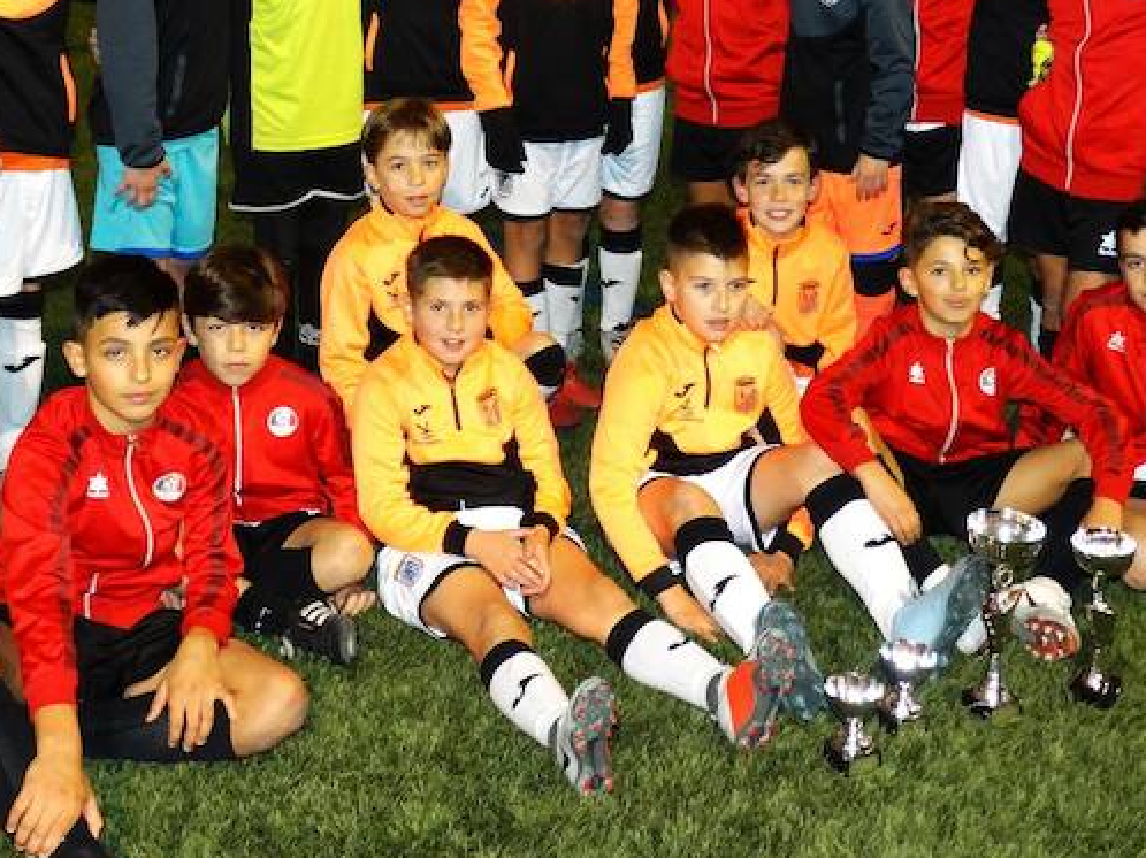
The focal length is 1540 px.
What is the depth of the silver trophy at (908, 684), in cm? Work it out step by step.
Opposite edges: (895, 639), (895, 729)
True span ~ 19.2 cm
Span in pixels = 729 - 639 = 90 px
Distance from the camera = focal length * true span / span in pixels = 1540 * 19.2 / 90 = 328.5 cm
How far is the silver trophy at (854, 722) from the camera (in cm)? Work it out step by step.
Opposite edges: (846, 672), (846, 773)
True span ~ 21.6 cm
Span in pixels = 773 - 672 = 101 px
Distance from the camera = focal length * true span / span in pixels = 1540 * 21.6 / 101 = 329.3 cm
